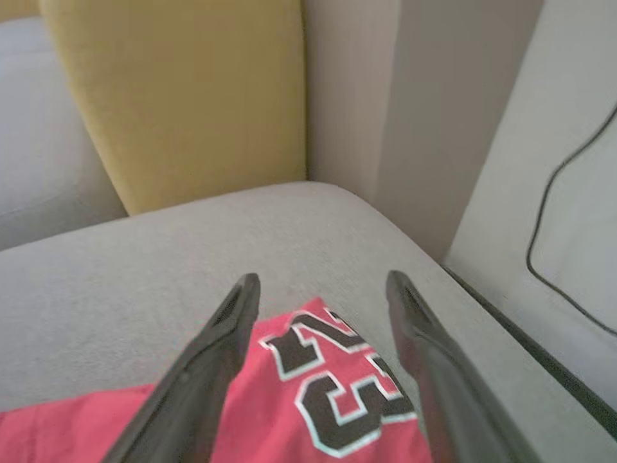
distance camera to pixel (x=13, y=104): 69 cm
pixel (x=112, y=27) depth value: 35 cm
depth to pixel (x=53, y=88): 76 cm
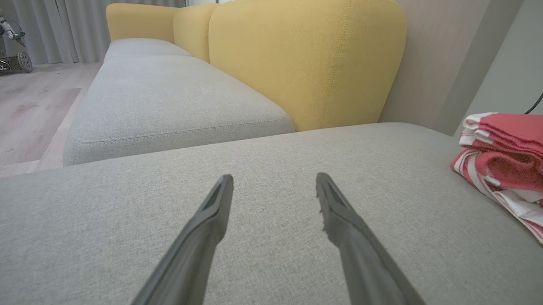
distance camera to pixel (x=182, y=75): 78 cm
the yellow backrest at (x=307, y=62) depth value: 61 cm
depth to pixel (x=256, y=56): 85 cm
